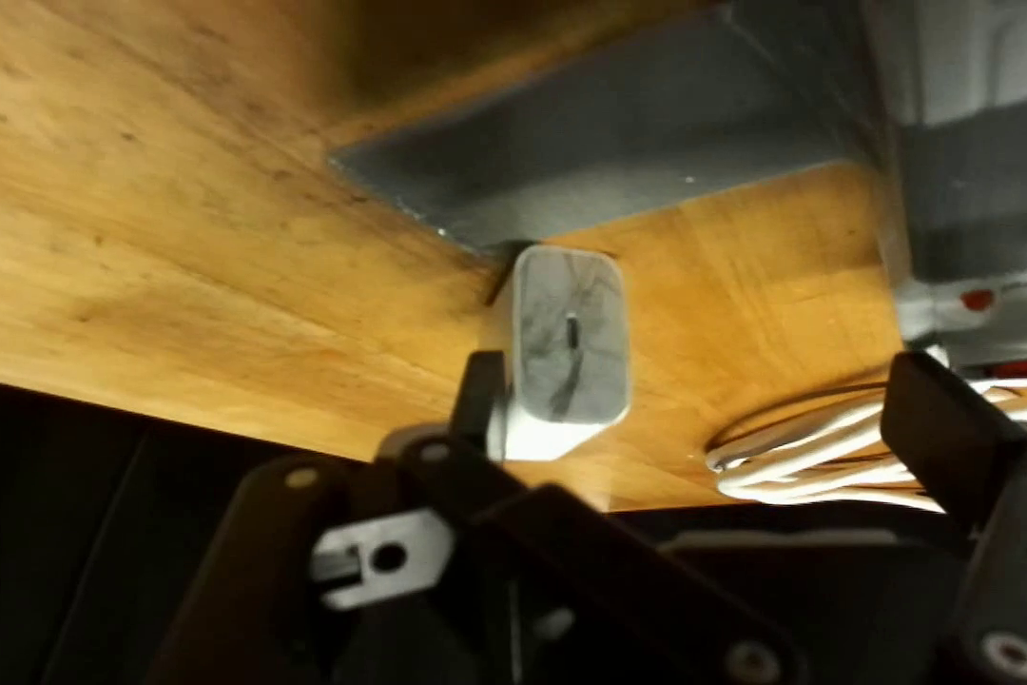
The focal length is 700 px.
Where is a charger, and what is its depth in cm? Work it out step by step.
Pixel: (561, 351)
Edges: (508, 351), (630, 367)
Span in pixels = √((630 - 508)² + (367 - 351)²) = 123 px
Real span ≈ 2.8 cm
Depth = focal length × real span / span in pixels = 700 × 2.8 / 123 = 15.9 cm
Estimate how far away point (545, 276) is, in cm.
15.9
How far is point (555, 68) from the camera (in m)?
0.109
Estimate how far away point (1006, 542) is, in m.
0.082
